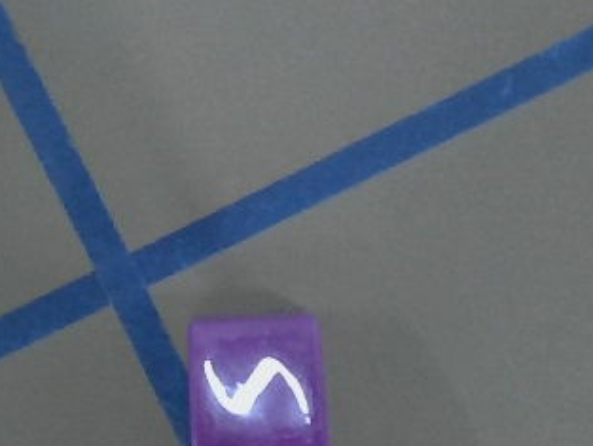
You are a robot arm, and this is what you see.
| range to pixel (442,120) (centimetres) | 22.9 |
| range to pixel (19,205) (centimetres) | 22.1 |
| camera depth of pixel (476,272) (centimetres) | 22.9 |
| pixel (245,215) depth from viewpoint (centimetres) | 22.5 |
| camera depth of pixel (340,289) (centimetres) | 22.7 |
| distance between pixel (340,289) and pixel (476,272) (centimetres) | 3.5 |
